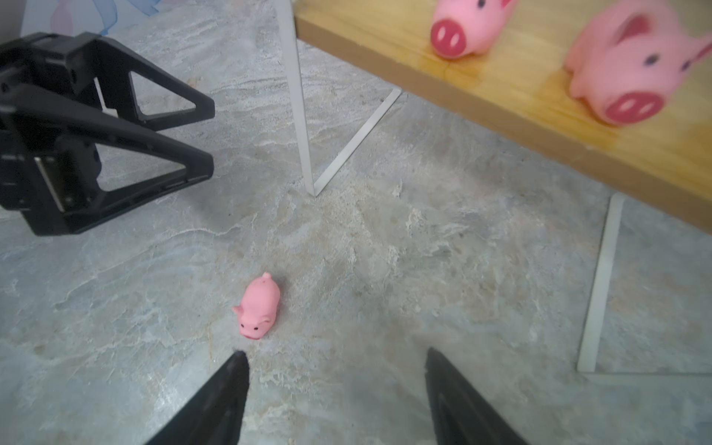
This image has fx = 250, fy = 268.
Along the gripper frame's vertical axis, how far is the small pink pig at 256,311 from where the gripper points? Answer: 63 mm down
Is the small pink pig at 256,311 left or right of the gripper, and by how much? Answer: 63 mm left
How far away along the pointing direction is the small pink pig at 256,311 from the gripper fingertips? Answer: Around 88 mm
